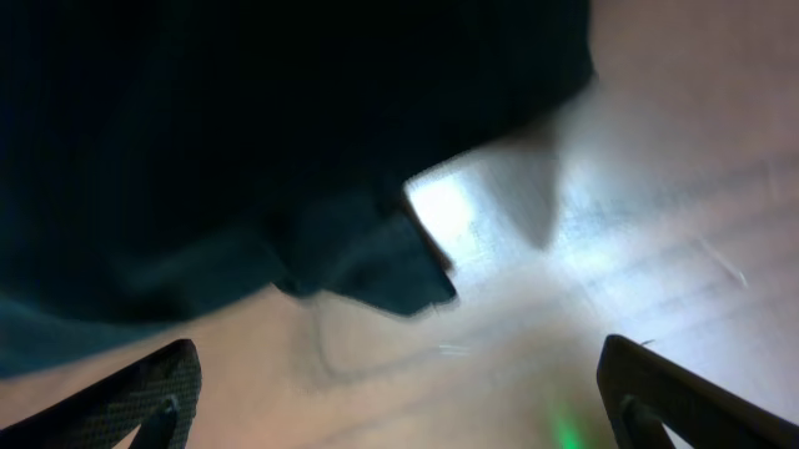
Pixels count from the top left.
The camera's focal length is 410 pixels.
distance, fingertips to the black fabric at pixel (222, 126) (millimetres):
67
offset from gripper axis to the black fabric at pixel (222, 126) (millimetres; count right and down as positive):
(-37, -54)
